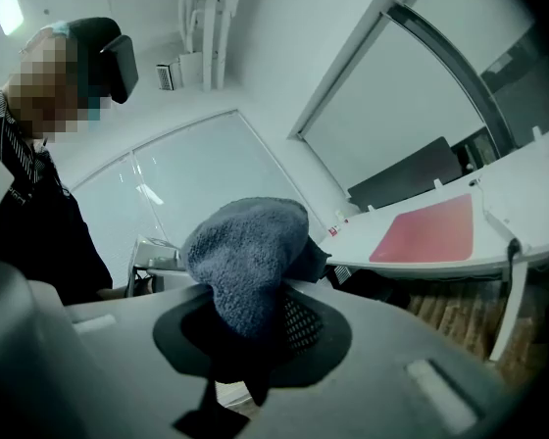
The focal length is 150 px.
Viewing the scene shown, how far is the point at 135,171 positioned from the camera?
882 mm

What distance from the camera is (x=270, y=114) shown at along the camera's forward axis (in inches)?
53.35

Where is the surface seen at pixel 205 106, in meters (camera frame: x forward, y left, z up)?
(1.192, 0.707, 1.184)

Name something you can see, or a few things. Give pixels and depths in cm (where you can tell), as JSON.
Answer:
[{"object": "blue-grey terry cloth", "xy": [240, 250], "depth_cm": 8.9}, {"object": "white desk", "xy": [534, 201]}]

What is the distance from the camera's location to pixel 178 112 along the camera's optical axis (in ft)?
3.571

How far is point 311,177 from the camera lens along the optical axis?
1.393 m

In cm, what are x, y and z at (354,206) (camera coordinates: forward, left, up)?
(148.3, -84.4, 12.7)

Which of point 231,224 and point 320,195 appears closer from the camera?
point 231,224

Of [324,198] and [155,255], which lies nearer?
[155,255]

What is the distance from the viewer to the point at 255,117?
4.420 ft

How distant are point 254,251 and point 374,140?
1249 mm

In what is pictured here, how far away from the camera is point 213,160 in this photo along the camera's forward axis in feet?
3.727

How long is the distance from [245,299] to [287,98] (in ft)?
4.908

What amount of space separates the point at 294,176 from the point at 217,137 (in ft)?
2.683

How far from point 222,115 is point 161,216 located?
1148mm

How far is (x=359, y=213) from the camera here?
1.482m

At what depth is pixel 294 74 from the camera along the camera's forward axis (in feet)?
2.850

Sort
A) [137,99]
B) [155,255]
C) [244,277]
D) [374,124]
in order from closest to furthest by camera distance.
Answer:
[244,277] → [155,255] → [374,124] → [137,99]
